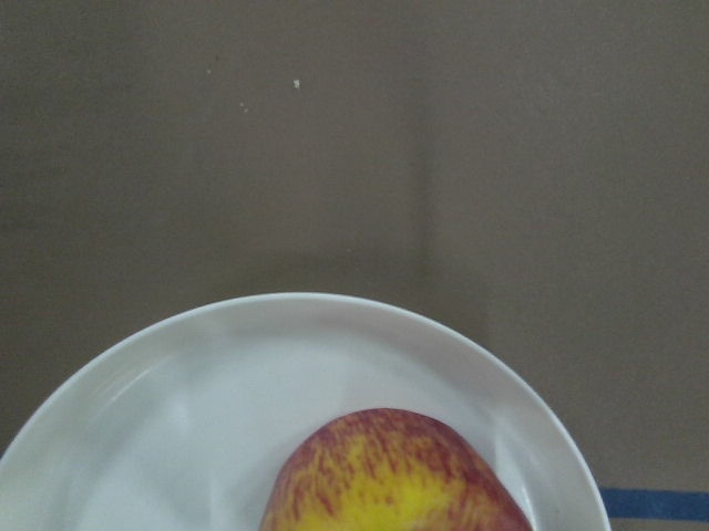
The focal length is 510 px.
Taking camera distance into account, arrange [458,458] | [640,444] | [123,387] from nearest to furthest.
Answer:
[458,458]
[123,387]
[640,444]

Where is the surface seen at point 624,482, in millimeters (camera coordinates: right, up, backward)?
(88, -70, -167)

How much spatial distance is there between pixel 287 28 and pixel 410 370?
4.40 inches

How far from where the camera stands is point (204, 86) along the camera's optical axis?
0.159m

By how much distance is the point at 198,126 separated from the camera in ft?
0.523

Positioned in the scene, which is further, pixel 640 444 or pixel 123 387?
pixel 640 444

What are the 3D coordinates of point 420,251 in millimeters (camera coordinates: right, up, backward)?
(21, 5, -163)

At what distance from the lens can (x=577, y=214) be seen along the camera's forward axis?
0.165 meters

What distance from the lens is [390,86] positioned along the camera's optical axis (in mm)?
161

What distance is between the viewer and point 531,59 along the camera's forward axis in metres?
0.163

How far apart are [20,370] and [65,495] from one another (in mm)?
41

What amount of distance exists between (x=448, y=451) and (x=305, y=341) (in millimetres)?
51

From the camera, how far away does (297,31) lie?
0.160 meters

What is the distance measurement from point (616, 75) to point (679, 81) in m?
0.021

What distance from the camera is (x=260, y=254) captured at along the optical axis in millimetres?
161

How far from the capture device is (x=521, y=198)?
6.46 inches

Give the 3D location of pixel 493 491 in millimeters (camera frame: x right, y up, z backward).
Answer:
(32, -52, -118)

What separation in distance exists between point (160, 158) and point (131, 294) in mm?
43

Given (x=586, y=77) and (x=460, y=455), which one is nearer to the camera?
(x=460, y=455)

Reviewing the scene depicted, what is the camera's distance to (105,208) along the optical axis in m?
0.159

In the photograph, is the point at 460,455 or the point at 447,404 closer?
the point at 460,455

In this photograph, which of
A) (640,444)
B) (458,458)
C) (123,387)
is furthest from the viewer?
(640,444)

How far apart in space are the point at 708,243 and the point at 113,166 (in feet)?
0.628
